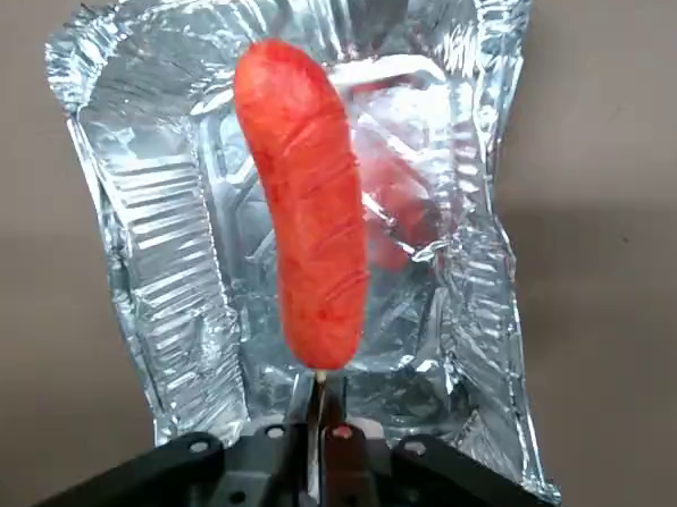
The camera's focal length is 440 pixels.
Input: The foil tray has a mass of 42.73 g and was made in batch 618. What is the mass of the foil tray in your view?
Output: 42.73 g
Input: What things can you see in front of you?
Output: I can see a reddish-orange sausage-shaped item on a stick, a shiny foil tray and black gripper jaws.
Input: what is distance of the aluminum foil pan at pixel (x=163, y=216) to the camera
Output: 17.6 centimetres
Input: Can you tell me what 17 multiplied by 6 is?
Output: 102
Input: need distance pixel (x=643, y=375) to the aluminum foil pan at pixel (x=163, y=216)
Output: 21.6 centimetres
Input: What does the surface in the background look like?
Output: A plain brownish surface
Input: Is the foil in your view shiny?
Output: Yes, the foil is shiny and reflects the light.
